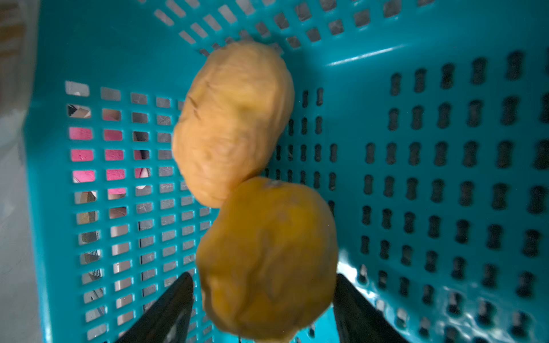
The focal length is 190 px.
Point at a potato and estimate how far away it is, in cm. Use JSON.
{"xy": [239, 101], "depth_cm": 8.4}
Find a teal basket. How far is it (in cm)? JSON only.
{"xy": [416, 135], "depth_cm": 8.5}
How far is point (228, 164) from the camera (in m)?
0.090
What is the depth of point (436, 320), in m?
0.087
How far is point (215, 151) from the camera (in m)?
0.089
